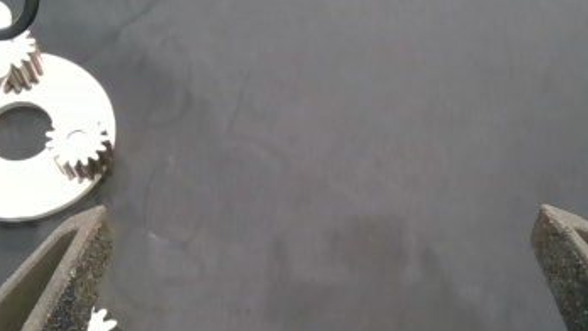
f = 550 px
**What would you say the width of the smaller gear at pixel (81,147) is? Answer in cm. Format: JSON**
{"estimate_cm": 4.1}

